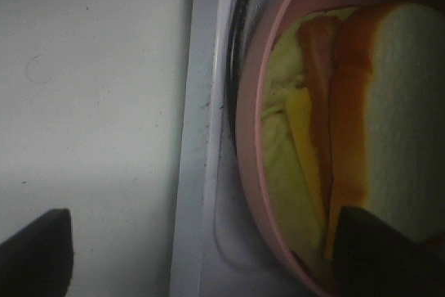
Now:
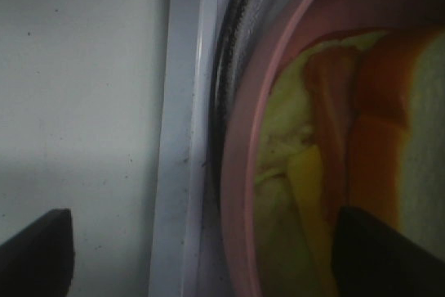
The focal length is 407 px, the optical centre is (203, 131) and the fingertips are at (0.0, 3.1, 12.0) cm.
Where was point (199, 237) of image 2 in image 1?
[218, 162]
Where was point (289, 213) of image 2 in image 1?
[286, 139]
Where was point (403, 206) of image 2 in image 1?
[369, 129]
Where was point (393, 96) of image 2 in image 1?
[363, 50]
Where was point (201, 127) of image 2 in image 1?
[219, 78]
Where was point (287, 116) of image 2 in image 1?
[285, 67]
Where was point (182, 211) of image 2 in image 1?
[204, 142]
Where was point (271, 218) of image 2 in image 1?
[272, 144]
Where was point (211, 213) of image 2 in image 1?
[226, 147]
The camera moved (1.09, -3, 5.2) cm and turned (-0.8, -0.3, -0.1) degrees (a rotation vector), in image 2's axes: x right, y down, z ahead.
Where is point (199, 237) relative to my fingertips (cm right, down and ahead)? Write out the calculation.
In image 1: (218, 162)
Lens distortion: small
Without the rotation = (218, 162) rotated by (0.8, 0.3, 0.1) degrees = (220, 156)
Shift in y = 156 − 237 = -81 px
Pixels from centre = 156 − 131 = 25 px
Depth = (focal length × move down − pixels from centre × move ahead) ÷ shift = (407 × (-3) − 25 × 5.2) ÷ (-81) = (-1221 − 130) ÷ (-81) = -1351 ÷ (-81) = 16.7 cm
Right of the camera = (x − centre x) × depth ÷ focal length = (199 − 203) × 16.7 ÷ 407 = -0.2 cm
Down from the camera = (y − centre y) × depth ÷ focal length = (237 − 131) × 16.7 ÷ 407 = 4.3 cm
Offset = (right, down, depth) − fingertips = (-0.2, 4.3, 16.7) − (0.0, 3.1, 12.0) = (-0.2, 1.2, 4.7) cm
Between the fingers? no
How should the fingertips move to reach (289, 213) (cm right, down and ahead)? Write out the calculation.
In image 1: (286, 139)
Lens distortion: small
Without the rotation = (286, 139) rotated by (0.8, 0.3, 0.1) degrees = (288, 133)
Shift in y = 133 − 213 = -80 px
Pixels from centre = 133 − 131 = 2 px
Depth = (focal length × move down − pixels from centre × move ahead) ÷ shift = (407 × (-3) − 2 × 5.2) ÷ (-80) = (-1221 − 10.4) ÷ (-80) = -1231.4 ÷ (-80) = 15.4 cm
Right of the camera = (x − centre x) × depth ÷ focal length = (289 − 203) × 15.4 ÷ 407 = 3.3 cm
Down from the camera = (y − centre y) × depth ÷ focal length = (213 − 131) × 15.4 ÷ 407 = 3.1 cm
Offset = (right, down, depth) − fingertips = (3.3, 3.1, 15.4) − (0.0, 3.1, 12.0) = (3.3, 0.0, 3.4) cm
Between the fingers? no
